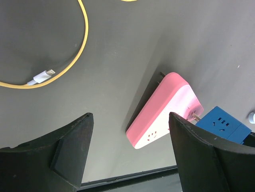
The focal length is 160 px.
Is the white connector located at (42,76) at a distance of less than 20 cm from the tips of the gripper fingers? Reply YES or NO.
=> YES.
